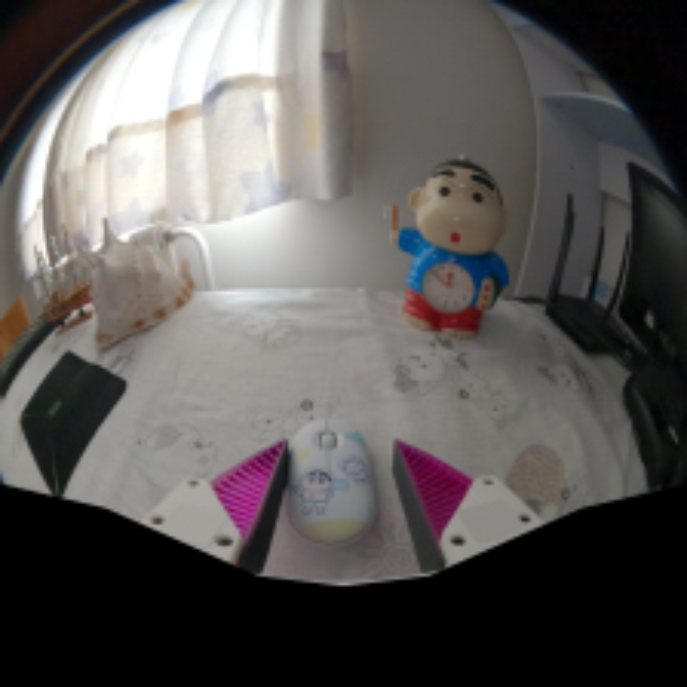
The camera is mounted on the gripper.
Along the viewing direction, how far away is pixel 314,292? Reply in plain English.
Answer:
Pixel 314,292 sits about 41.8 cm away.
Along the viewing direction, how far away is pixel 360,265? Reply in plain English.
Answer:
65.2 cm from the camera.
Determine whether pixel 142,473 is positioned at a distance of less than 30 cm from the camera. True or false?
Answer:
True
What distance is pixel 363,200 from the camera at? Reply in plain English.
Answer:
55.8 cm from the camera.
Is pixel 246,384 more in the foreground than pixel 341,268? True or false?
Answer:
True
How much distance lies between pixel 246,384 and pixel 341,268, point to point? Reply in plain English.
Answer:
Around 47.1 cm.
